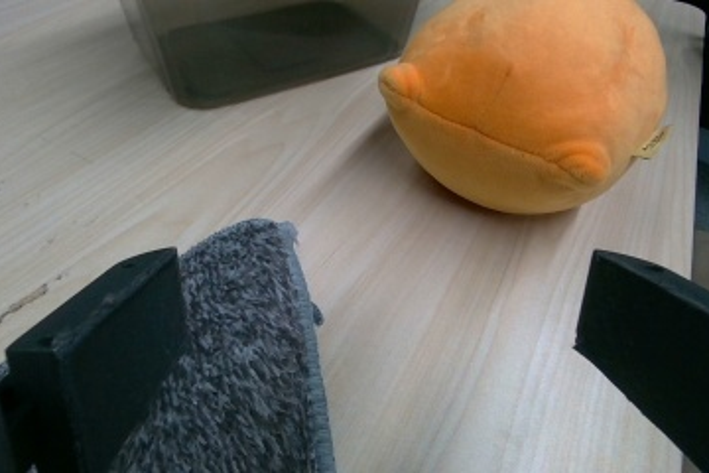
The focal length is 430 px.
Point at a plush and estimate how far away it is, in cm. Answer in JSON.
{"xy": [524, 85], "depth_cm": 17.6}
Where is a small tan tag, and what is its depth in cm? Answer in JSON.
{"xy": [648, 150], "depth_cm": 19.0}
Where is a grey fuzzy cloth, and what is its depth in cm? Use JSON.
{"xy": [237, 418], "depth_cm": 11.3}
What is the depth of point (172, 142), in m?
0.27
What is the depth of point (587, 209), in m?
0.25
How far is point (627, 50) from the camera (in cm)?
18.6
